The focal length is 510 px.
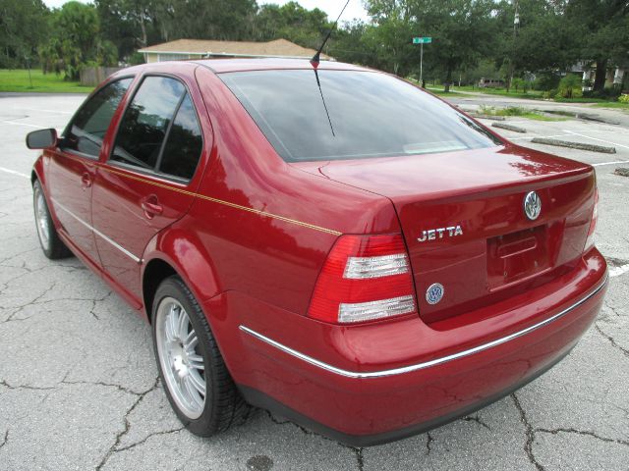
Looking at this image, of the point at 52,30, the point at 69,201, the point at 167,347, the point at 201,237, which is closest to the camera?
the point at 201,237

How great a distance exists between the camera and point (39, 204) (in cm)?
445

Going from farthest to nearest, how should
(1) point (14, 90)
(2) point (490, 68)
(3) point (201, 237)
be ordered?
1. (2) point (490, 68)
2. (1) point (14, 90)
3. (3) point (201, 237)

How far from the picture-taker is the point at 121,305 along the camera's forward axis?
141 inches

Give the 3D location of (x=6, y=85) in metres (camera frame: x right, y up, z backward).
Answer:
(-24.87, 12.10, -41.31)

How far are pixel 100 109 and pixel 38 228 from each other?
1.78m

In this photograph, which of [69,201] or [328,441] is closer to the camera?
[328,441]

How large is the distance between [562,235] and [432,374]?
901 mm

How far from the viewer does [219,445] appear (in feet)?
7.27

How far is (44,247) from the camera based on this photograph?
4457mm

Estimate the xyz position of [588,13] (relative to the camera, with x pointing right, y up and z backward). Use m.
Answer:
(25.90, 21.06, -48.44)

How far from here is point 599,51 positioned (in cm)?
4309

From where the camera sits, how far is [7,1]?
1491 inches

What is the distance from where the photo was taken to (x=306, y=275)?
1607 millimetres

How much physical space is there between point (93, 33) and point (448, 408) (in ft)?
177

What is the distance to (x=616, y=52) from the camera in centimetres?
4159

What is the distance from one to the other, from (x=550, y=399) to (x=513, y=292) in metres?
1.00

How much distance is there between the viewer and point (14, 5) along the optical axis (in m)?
38.2

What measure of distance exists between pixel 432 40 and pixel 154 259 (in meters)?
52.8

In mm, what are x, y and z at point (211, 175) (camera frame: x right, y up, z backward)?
(-405, 238, -2018)

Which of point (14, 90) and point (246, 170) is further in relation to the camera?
point (14, 90)

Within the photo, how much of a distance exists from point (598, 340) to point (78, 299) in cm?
348

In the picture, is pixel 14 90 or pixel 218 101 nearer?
pixel 218 101
